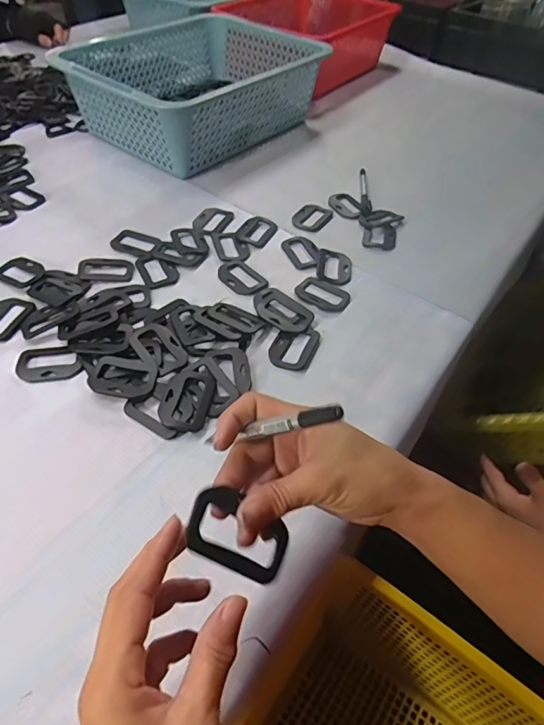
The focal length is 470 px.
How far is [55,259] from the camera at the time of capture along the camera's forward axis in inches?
22.07

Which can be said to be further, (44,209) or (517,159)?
(517,159)

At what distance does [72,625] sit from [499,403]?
24.33 inches

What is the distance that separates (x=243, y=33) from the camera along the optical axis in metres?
0.84

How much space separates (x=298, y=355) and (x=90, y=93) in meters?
0.53

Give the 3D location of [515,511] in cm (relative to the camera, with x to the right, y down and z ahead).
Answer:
(25.5, 15.6, 48.7)

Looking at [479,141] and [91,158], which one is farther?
[479,141]

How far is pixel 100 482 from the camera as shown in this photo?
0.38 metres

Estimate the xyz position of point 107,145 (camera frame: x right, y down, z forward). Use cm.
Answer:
(-26.3, -34.7, 74.6)

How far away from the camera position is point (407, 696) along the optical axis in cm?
42.3

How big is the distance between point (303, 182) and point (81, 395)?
0.48 meters

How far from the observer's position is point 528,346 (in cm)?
71.3

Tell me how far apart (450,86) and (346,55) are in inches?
9.78

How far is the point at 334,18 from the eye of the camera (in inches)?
42.38

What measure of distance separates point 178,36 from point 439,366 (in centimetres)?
84.1

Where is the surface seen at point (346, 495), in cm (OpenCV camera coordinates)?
(4.2, 7.6, 26.6)

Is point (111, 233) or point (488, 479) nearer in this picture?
point (488, 479)

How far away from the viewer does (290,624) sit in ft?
1.06

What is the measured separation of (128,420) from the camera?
16.44 inches

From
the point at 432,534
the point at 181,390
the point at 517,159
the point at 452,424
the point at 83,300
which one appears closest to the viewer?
the point at 432,534

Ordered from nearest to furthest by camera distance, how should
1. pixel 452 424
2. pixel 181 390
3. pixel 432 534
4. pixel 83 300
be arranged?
1. pixel 432 534
2. pixel 181 390
3. pixel 83 300
4. pixel 452 424

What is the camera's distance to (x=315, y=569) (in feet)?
1.15

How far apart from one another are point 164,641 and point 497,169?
1144mm
